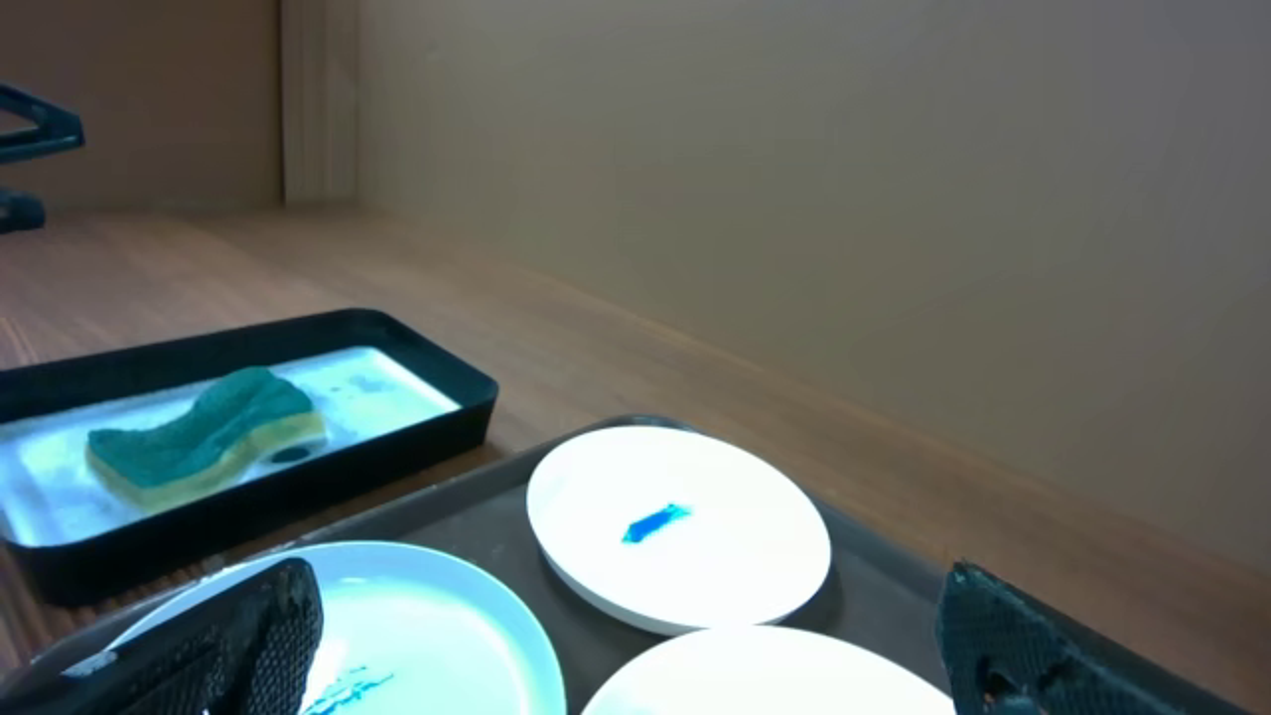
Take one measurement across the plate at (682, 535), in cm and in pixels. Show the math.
Physical span ≈ 18.1 cm
Edges: (529, 483), (823, 581)
Span in the image = √((823 - 529)² + (581 - 483)²) = 310 px
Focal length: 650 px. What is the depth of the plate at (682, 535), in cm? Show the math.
Depth = focal length · physical span / span in the image = 650 · 18.1 / 310 = 38.0 cm
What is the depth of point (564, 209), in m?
0.80
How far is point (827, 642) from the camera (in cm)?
30.8
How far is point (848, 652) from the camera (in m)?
0.30
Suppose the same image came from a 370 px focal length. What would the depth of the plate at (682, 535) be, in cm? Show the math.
Depth = focal length · physical span / span in the image = 370 · 18.1 / 310 = 21.6 cm
